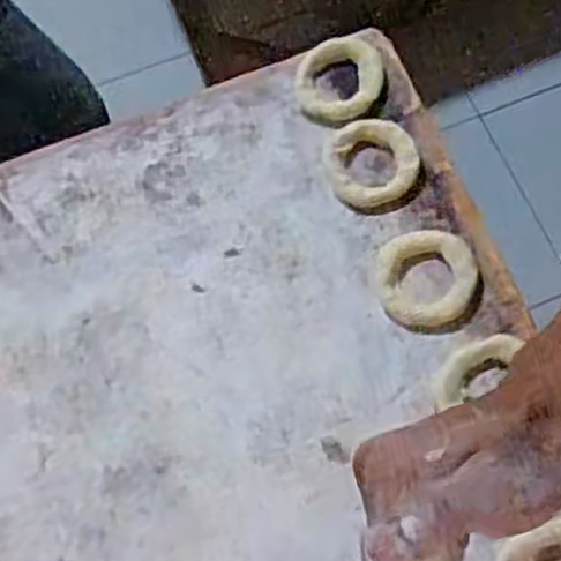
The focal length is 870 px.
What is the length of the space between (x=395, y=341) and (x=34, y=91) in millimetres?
862

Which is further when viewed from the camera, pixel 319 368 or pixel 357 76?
pixel 357 76

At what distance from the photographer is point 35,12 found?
208.9cm

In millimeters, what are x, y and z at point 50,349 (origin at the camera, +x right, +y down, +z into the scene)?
(-135, 39, 564)

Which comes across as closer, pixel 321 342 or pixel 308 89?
pixel 321 342

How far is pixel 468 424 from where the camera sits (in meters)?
0.35

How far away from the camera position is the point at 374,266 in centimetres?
53.4

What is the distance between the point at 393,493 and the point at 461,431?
0.126 ft

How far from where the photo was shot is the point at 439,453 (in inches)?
13.38

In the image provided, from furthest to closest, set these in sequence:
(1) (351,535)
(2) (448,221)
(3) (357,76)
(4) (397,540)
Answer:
1. (3) (357,76)
2. (2) (448,221)
3. (1) (351,535)
4. (4) (397,540)

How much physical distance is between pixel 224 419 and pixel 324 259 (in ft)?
0.36

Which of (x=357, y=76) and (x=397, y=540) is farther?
(x=357, y=76)

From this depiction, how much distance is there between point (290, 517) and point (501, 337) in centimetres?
15.1

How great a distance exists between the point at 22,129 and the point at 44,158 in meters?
0.70

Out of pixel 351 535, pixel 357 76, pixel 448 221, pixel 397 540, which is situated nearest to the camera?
pixel 397 540

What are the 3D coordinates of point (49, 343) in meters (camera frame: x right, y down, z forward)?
(-0.136, 0.035, 0.566)

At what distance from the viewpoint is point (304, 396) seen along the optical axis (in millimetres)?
520

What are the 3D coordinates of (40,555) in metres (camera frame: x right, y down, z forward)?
(-0.124, 0.145, 0.521)

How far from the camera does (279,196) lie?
1.871 feet

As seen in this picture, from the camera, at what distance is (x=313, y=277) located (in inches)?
21.43

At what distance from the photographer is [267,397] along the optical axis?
20.69 inches

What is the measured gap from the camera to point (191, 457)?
1.714ft

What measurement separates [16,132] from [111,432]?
0.84 metres
